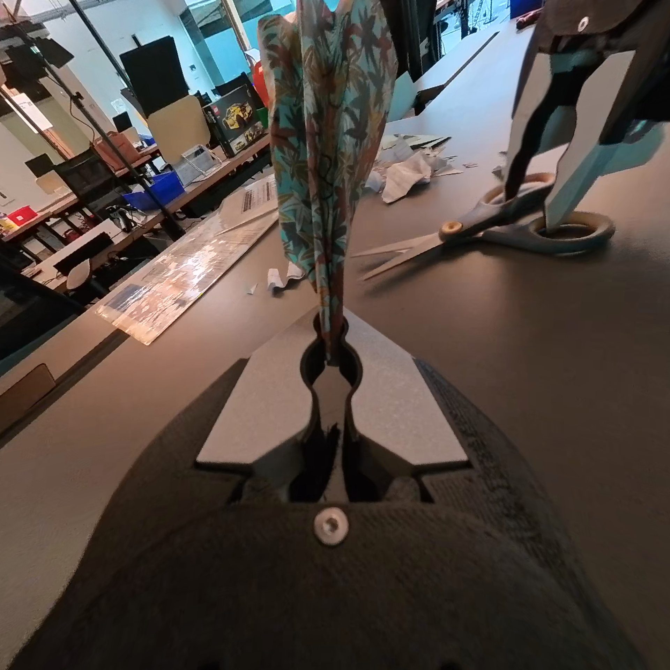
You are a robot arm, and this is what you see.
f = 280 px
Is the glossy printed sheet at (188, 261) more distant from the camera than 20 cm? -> Yes
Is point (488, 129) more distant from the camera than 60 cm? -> No
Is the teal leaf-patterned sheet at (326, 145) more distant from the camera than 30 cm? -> No
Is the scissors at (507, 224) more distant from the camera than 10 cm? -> Yes
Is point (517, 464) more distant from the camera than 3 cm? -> Yes
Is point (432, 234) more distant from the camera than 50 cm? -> No
